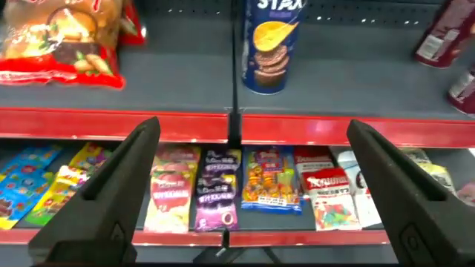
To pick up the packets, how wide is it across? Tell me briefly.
4.7 inches wide.
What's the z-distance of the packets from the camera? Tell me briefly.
Estimated at 26.7 inches.
